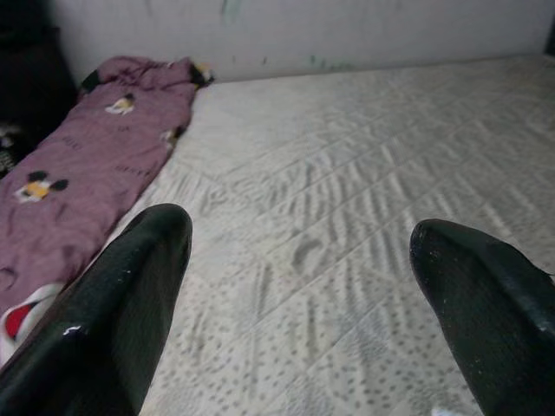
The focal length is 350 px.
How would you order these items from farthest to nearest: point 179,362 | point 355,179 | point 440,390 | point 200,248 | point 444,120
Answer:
1. point 444,120
2. point 355,179
3. point 200,248
4. point 179,362
5. point 440,390

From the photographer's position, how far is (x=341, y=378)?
41.4 centimetres

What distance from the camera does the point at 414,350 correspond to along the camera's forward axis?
432mm

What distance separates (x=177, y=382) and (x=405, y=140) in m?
0.71

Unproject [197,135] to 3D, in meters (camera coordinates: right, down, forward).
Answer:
(-0.235, -0.209, 0.997)

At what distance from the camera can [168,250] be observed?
84 mm

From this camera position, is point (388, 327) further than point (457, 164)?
No

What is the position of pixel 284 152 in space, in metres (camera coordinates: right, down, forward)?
(0.012, -0.141, 0.869)

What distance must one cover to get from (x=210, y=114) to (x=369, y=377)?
36.02 inches

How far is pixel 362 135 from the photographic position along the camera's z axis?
35.25 inches

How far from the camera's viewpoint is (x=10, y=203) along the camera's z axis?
0.78m

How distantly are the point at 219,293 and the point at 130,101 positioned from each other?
2.868ft

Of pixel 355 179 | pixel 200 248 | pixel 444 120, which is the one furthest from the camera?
pixel 444 120

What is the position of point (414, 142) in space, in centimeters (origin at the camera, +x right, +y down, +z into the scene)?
(32.4, -16.1, 84.3)

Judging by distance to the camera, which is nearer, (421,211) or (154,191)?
(421,211)

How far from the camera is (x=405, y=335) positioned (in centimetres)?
44.9

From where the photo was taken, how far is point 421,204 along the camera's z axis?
2.159 feet

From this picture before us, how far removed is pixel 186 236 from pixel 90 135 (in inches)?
42.13

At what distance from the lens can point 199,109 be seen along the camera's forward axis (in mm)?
1149

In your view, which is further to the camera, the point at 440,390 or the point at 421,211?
the point at 421,211

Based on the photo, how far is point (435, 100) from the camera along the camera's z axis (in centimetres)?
103.4

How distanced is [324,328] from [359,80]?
1.00 metres

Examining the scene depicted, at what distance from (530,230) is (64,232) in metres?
0.82
